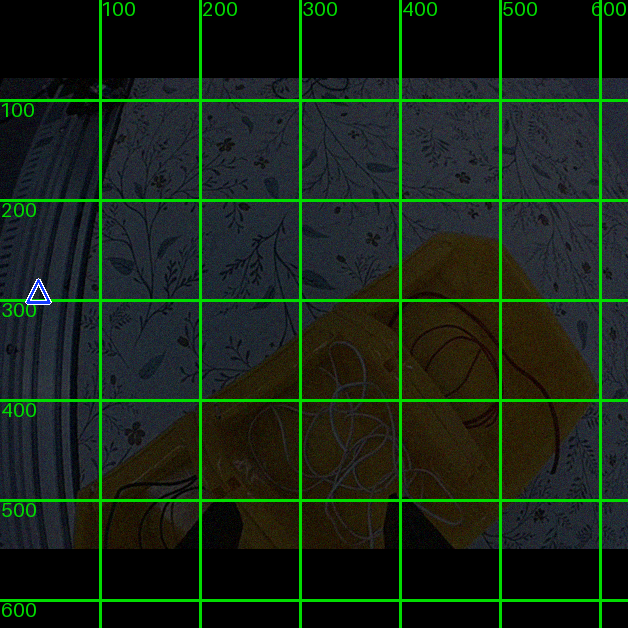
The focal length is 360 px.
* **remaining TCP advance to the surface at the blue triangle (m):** 0.21
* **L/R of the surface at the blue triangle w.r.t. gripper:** left
